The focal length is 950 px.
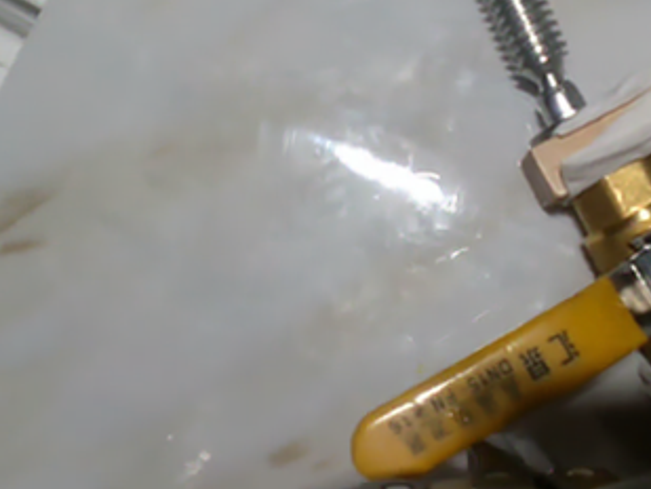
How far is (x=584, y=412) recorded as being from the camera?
0.262 meters

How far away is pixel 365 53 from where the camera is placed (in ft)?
0.899

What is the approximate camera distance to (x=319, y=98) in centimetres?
27.5

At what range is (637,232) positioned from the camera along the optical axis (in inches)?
9.24

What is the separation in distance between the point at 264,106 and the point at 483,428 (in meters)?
0.121

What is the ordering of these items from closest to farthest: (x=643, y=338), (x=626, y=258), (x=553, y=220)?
(x=643, y=338) → (x=626, y=258) → (x=553, y=220)

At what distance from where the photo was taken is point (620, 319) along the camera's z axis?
0.207m

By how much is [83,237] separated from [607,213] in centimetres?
14.9

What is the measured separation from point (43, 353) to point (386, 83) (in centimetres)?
12.7

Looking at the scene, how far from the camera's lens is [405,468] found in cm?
20.0

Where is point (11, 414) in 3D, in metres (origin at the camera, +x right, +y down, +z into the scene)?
(-0.092, 0.050, 0.281)

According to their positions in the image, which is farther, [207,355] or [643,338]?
[207,355]

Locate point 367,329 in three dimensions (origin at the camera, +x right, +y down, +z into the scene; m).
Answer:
(0.012, 0.024, 0.269)

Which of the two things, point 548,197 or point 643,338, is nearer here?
point 643,338

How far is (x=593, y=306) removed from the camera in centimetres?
20.5

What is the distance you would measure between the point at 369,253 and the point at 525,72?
0.216 ft

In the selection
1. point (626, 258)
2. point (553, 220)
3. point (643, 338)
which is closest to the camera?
point (643, 338)

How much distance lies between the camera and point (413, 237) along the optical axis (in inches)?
10.60

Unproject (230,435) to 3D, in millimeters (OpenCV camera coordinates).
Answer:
(-27, 54, 273)

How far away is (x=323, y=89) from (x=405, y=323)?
0.071 metres

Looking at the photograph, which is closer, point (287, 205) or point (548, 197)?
point (548, 197)

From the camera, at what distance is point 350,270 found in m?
0.271

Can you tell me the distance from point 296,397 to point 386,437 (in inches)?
2.88
